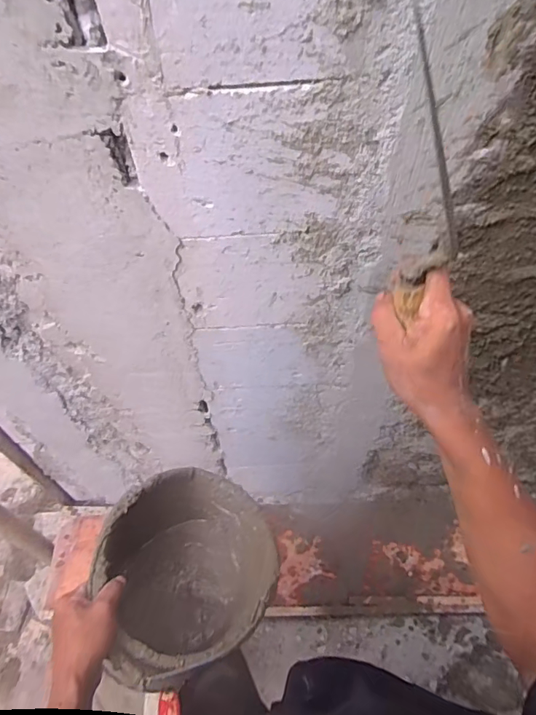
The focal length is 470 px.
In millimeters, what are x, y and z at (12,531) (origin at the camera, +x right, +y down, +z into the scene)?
(-656, 448, 1208)

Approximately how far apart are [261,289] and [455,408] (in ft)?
1.391

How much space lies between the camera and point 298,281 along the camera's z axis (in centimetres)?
74.6

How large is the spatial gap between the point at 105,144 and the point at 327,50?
271 millimetres

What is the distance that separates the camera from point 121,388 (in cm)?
95.1

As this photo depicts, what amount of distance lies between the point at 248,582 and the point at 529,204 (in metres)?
0.677

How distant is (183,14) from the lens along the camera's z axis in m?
0.458

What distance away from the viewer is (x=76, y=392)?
95.9 cm

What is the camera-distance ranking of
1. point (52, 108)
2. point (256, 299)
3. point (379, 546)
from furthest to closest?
1. point (379, 546)
2. point (256, 299)
3. point (52, 108)

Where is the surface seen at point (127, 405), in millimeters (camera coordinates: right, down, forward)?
(-302, 104, 1012)

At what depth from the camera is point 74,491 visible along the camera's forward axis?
1.355 meters

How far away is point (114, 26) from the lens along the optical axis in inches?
18.22

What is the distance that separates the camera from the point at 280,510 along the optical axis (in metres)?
1.359

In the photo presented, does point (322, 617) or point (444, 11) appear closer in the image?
point (444, 11)

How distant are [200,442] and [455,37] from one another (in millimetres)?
936

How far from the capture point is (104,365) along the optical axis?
2.933 feet

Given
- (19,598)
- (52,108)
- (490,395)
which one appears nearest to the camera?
(52,108)

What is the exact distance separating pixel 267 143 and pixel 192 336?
1.230 feet

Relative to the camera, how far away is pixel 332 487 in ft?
4.376

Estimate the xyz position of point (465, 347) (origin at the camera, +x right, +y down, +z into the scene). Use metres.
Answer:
(0.166, -0.008, 0.394)

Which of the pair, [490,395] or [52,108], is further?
[490,395]

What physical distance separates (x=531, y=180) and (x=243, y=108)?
38.4 cm

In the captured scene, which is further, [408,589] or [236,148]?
[408,589]
